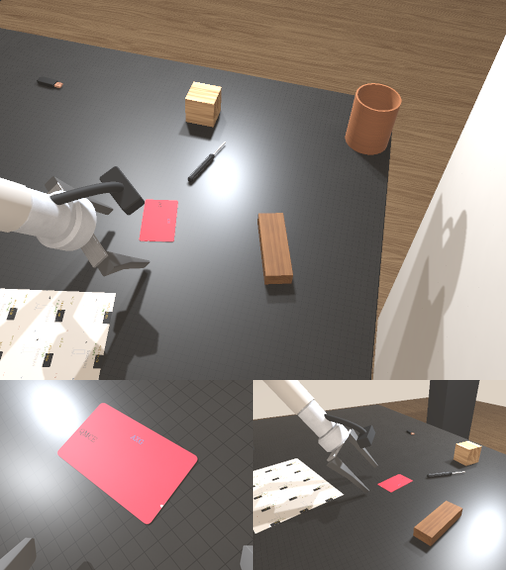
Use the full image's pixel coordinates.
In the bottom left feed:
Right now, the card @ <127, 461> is 6.0 cm from the gripper tips.
